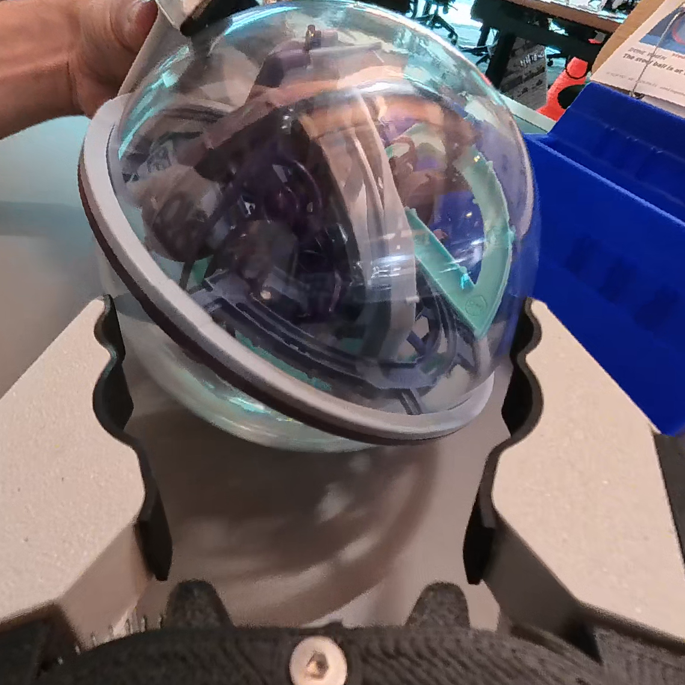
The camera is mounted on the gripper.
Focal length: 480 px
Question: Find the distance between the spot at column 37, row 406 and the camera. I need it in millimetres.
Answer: 85 mm.

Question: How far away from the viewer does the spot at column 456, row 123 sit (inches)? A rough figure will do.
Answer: 5 in.

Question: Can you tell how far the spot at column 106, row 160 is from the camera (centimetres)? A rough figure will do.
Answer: 12 cm.

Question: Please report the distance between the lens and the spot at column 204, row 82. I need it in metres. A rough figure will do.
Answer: 0.12 m.

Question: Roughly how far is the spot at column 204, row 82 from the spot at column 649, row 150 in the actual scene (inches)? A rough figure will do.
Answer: 16 in.

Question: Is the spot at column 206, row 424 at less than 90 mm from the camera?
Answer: No.

